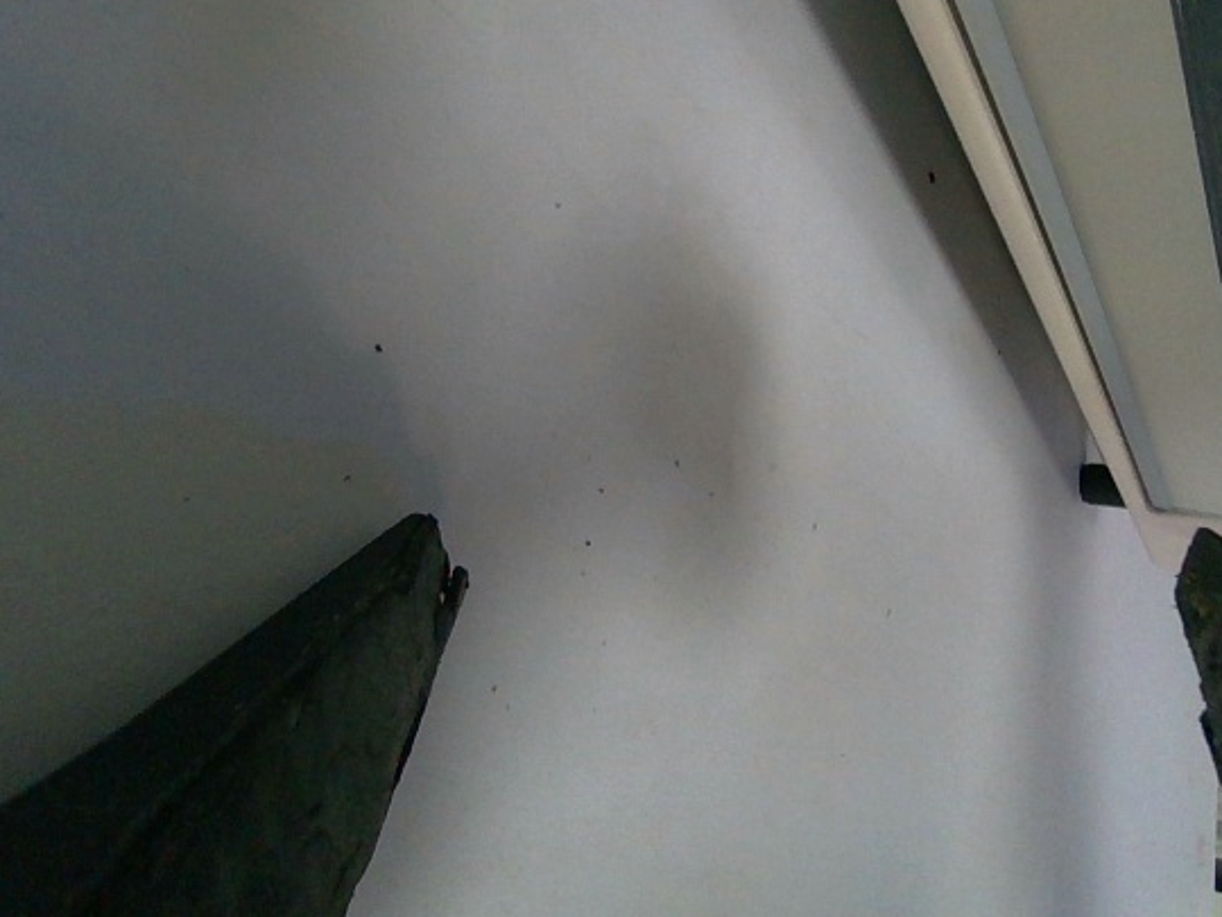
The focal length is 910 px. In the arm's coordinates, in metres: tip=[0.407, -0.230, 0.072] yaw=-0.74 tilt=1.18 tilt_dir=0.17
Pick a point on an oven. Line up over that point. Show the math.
Oven: at (1080, 168)
Spot straight below the gripper: (561, 563)
Offset right in the picture ≈ 0.085 m
Offset up in the picture ≈ 0.086 m
Picture right, in the arm's axes = (cos(yaw), sin(yaw)) = (cos(-0.74), sin(-0.74)) = (0.738, -0.674)
Picture up, in the arm's axes = (-sin(yaw), cos(yaw)) = (0.674, 0.738)
Move = offset right × picture right + offset up × picture up = 0.085 × (0.738, -0.674) + 0.086 × (0.674, 0.738) = (0.121, 0.006) m
Target = tip + move = (0.407, -0.230) + (0.121, 0.006) = (0.528, -0.224) m
Length of the move = √(0.121² + 0.006²) = 0.121 m
Lined up before the move (within 0.02 m)? 0.121 ≥ 0.02, so no
